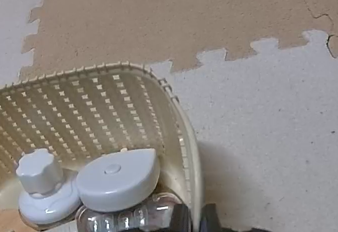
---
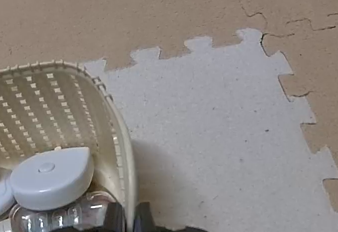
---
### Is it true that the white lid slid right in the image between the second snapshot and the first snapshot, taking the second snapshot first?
Yes

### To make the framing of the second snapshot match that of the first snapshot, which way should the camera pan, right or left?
Left

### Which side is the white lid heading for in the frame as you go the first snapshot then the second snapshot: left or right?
Left

